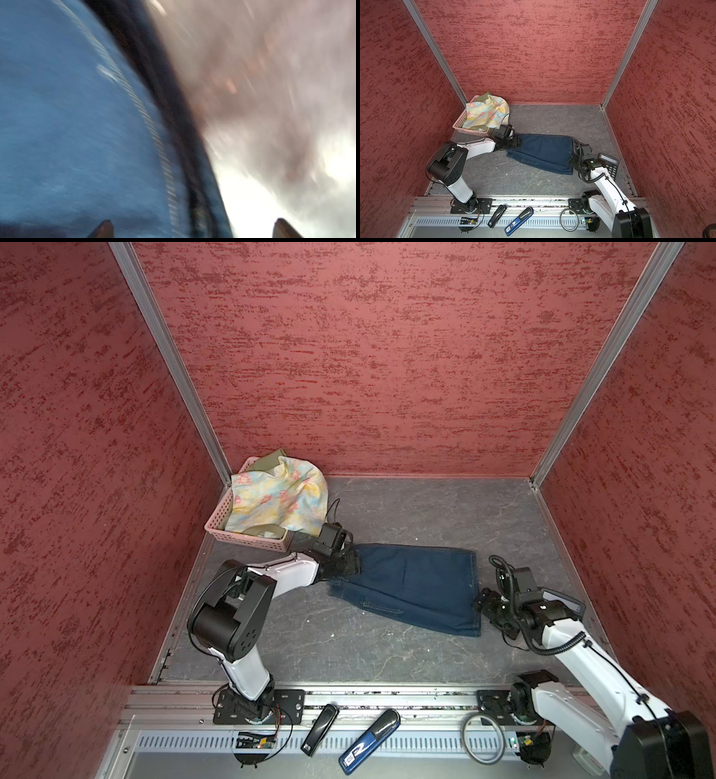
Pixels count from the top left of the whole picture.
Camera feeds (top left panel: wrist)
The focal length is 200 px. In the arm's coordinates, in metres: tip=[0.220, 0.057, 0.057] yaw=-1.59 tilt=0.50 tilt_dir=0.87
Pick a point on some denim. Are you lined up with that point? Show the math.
Denim: pixel (31, 112)
Going straight down, the gripper lands at: (213, 187)
Offset right in the picture ≈ -0.124 m
Offset up in the picture ≈ 0.044 m
Picture right, in the arm's axes = (cos(yaw), sin(yaw)) = (cos(-1.59), sin(-1.59)) = (-0.019, -1.000)
Picture up, in the arm's axes = (-sin(yaw), cos(yaw)) = (1.000, -0.019)
Move = offset right × picture right + offset up × picture up = -0.124 × (-0.019, -1.000) + 0.044 × (1.000, -0.019) = (0.046, 0.123) m
New position = tip + move = (0.220, 0.057) + (0.046, 0.123) = (0.266, 0.180) m
Length of the move = √(0.046² + 0.123²) = 0.131 m
Lined up (within 0.02 m)? 0.131 ≥ 0.02, so no
